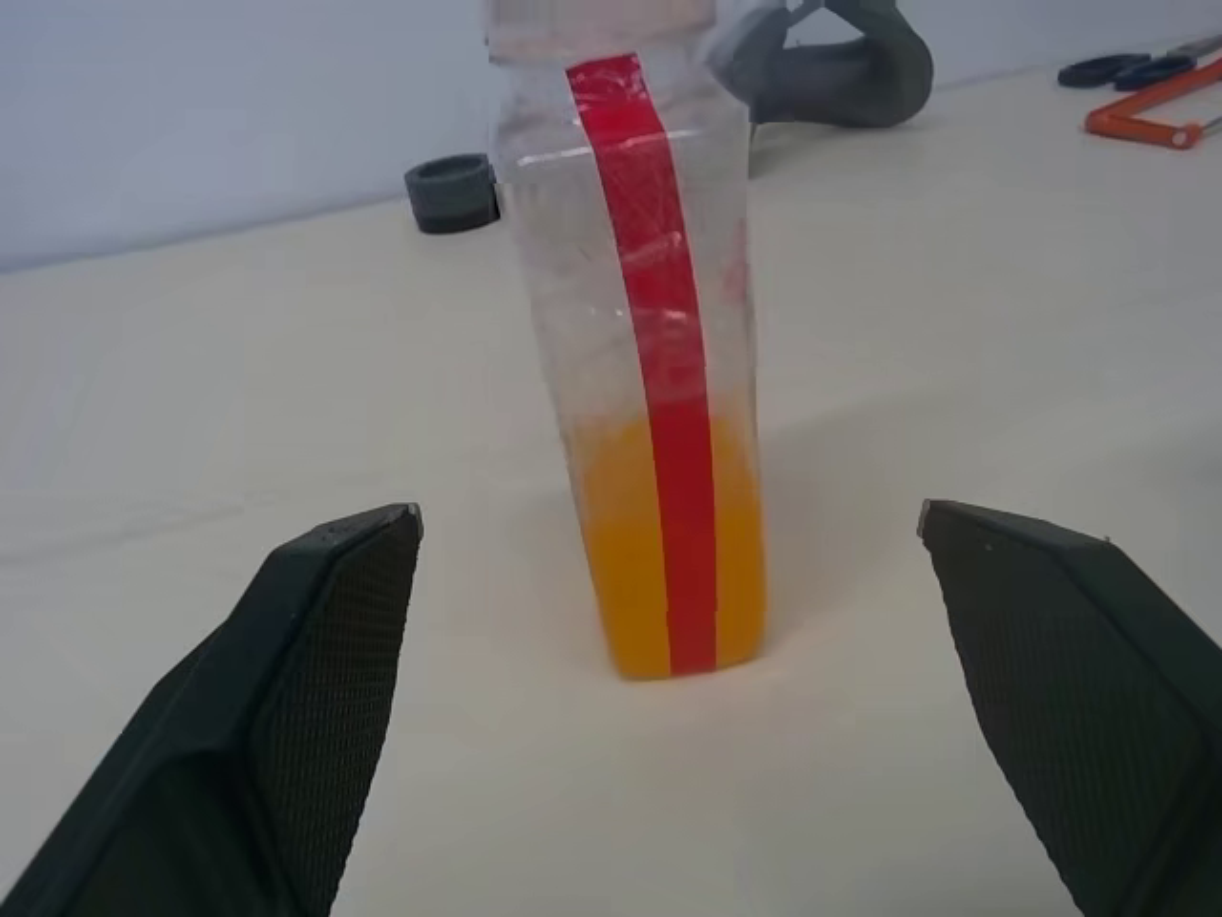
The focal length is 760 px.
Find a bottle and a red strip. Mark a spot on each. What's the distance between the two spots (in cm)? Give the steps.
Bottle: at (621, 144), depth ≈ 12.3 cm
Red strip: at (608, 86), depth ≈ 12.4 cm
Offset in the image plane ≈ 1.0 cm
Depth offset = 12.4 − 12.3 = 0.1 cm
Distance = √(offset in the image plane² + depth offset²) = √(1.0² + 0.1²) = 1.0 cm
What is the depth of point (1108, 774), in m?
0.07
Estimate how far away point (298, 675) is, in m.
0.07
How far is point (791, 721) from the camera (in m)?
0.18
